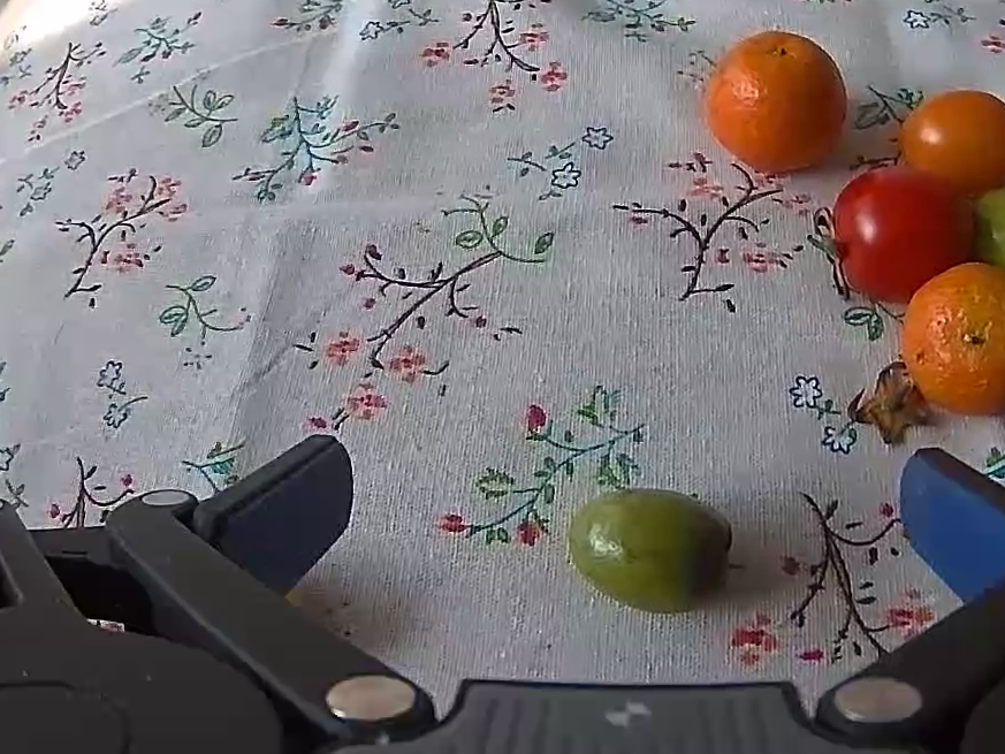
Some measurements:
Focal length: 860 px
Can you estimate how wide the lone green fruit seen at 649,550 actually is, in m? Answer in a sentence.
The lone green fruit seen at 649,550 has a width of 0.035 m.
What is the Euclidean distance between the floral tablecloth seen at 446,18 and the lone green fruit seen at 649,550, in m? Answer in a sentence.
From the floral tablecloth seen at 446,18 to the lone green fruit seen at 649,550 it is 0.211 m.
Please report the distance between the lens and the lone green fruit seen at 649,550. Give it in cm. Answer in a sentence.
From the viewpoint of this photo, the lone green fruit seen at 649,550 is 16.8 cm away.
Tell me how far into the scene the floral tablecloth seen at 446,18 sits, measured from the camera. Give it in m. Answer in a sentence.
In this image, the depth of the floral tablecloth seen at 446,18 is roughly 0.302 m.
